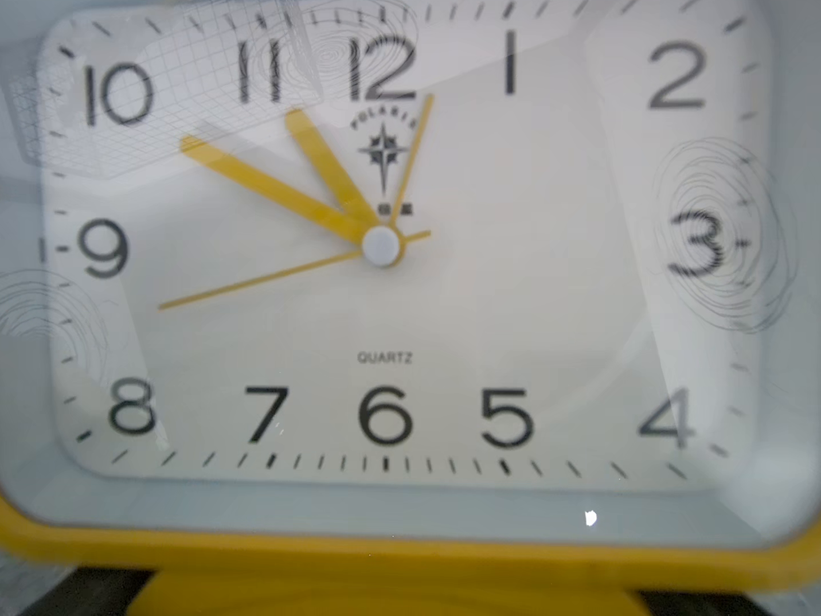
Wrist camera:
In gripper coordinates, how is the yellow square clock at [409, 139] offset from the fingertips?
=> right 0.003 m, up 0.075 m, forward 0.016 m
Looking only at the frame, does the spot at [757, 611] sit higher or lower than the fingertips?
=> lower
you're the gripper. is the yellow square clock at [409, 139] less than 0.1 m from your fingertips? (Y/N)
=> Y
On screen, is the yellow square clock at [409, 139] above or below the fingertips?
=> above
